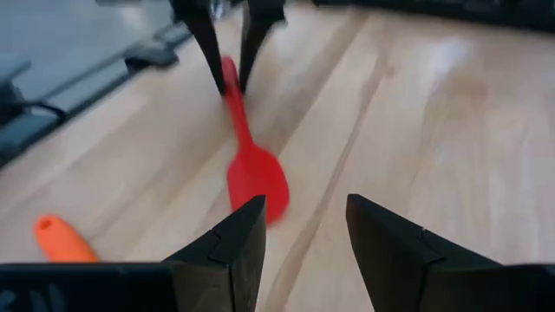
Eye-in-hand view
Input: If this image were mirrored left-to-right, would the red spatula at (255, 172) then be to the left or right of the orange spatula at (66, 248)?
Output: left
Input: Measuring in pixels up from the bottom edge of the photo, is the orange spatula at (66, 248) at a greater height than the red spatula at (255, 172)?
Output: no
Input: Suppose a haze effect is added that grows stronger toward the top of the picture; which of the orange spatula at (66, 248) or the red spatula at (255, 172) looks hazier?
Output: the red spatula
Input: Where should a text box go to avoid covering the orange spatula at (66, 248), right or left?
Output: right
